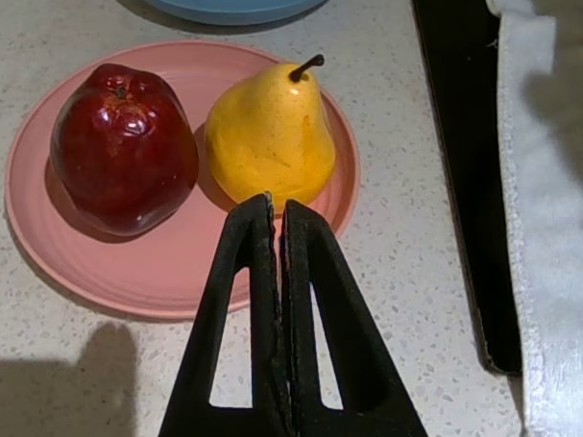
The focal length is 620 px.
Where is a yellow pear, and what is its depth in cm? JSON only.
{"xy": [268, 131], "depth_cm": 27.6}
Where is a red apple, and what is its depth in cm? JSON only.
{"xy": [123, 152], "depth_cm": 26.2}
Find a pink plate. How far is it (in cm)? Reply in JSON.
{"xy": [140, 275], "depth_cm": 30.1}
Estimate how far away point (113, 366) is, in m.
0.281
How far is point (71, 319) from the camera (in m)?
0.293
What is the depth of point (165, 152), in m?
0.269
